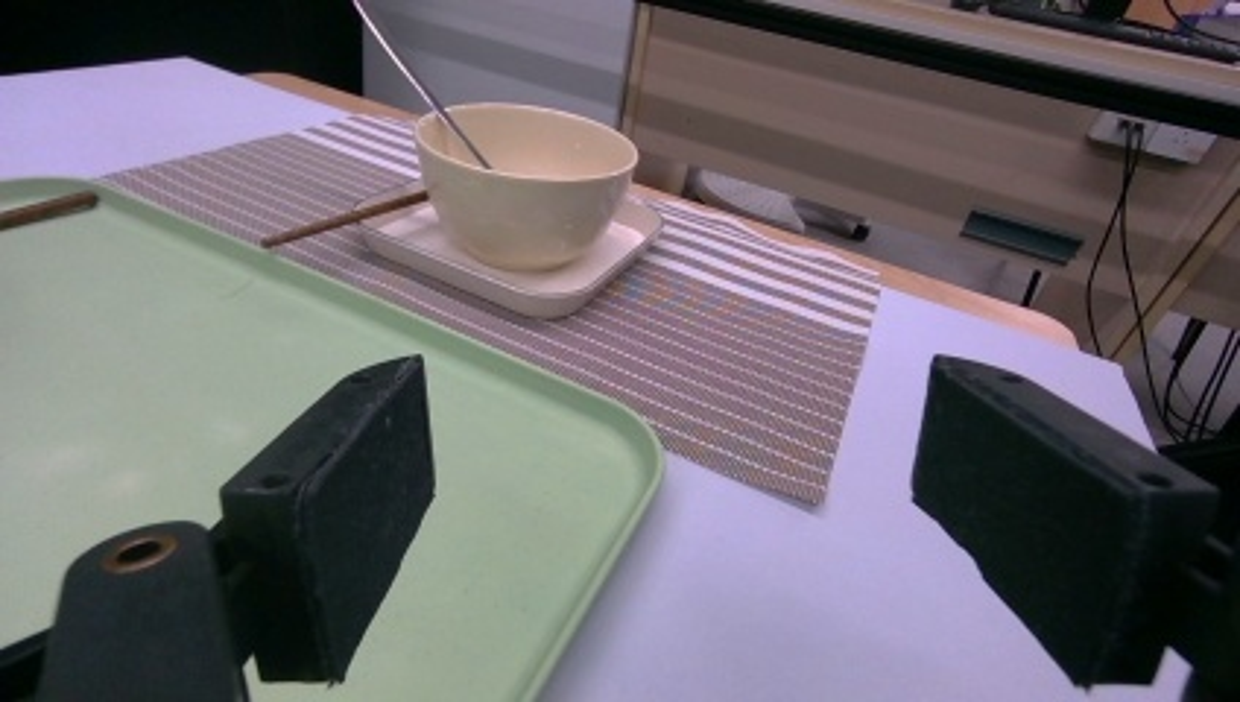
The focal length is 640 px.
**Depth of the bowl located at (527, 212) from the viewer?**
31.3 centimeters

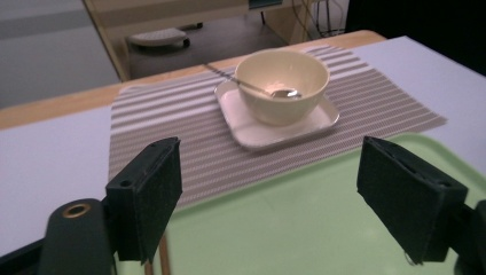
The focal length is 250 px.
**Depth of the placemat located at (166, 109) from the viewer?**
38.4 centimeters

